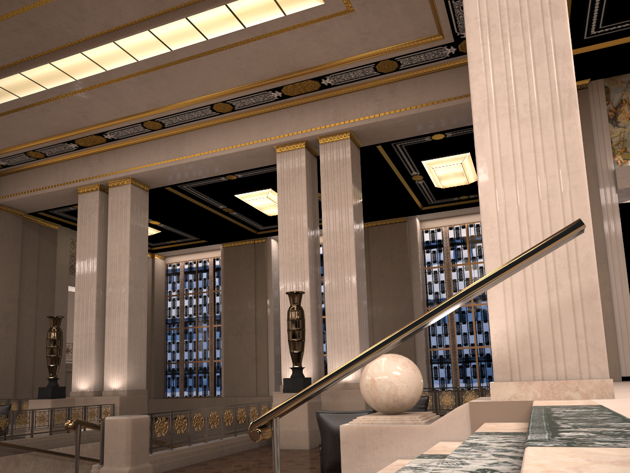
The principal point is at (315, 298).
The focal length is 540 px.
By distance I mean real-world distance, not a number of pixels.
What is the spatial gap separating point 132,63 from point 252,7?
9.48 feet

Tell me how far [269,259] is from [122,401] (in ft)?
27.6

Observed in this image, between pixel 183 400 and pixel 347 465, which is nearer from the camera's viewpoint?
pixel 347 465

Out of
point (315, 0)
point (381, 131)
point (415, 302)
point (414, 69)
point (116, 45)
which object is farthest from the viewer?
point (415, 302)

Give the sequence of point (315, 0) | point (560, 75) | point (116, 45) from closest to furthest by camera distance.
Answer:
point (560, 75), point (315, 0), point (116, 45)

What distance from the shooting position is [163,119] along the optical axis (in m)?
12.5

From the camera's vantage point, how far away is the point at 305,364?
1118 cm

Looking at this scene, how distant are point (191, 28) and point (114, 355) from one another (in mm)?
7577

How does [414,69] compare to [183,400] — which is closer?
[414,69]

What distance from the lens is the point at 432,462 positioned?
9.25 ft

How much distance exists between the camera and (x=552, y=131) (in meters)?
3.75

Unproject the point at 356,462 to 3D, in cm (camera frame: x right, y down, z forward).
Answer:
(30, 119, 395)

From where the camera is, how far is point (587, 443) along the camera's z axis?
1.31 m

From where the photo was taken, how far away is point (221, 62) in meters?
10.5

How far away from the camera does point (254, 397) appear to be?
733 inches

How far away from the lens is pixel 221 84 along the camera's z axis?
37.0 ft

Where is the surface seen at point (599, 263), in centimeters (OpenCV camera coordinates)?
(491, -61, 936)

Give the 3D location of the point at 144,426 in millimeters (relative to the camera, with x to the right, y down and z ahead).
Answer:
(-2020, 1515, 6436)

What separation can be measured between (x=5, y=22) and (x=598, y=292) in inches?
410

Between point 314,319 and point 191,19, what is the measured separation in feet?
19.8

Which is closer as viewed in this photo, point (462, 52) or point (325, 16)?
point (325, 16)

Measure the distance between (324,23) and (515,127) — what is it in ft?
22.3

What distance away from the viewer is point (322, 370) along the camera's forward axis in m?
11.6
